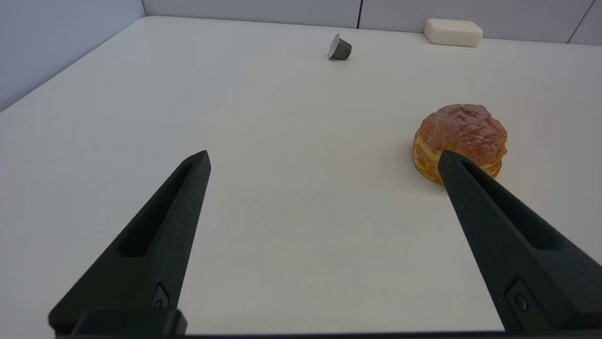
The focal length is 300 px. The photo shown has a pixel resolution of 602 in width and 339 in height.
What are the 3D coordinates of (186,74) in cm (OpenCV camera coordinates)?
(-15.8, -13.2, 40.0)

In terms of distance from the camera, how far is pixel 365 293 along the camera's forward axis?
18.8 cm

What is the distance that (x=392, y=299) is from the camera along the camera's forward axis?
185 millimetres

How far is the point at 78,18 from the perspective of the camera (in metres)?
0.422

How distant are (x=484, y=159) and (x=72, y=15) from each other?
0.532 meters

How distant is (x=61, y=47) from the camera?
39.7 centimetres

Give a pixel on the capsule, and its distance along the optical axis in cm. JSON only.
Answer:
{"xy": [339, 48], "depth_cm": 44.5}

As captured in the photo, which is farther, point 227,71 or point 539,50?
point 539,50

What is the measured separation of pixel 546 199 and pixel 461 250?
0.361 feet

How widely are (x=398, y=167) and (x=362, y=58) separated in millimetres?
262

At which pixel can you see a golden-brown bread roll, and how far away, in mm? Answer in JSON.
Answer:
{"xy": [460, 140], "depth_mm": 241}

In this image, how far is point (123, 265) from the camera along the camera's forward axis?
0.069 metres

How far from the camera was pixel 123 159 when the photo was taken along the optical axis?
0.882 ft

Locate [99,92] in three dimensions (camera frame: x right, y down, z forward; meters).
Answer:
(-0.244, -0.096, 0.355)

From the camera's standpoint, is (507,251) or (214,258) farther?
(214,258)

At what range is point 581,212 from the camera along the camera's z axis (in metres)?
0.248

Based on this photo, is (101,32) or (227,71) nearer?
(227,71)

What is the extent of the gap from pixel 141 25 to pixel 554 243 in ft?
2.146

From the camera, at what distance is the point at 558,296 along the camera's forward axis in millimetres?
64
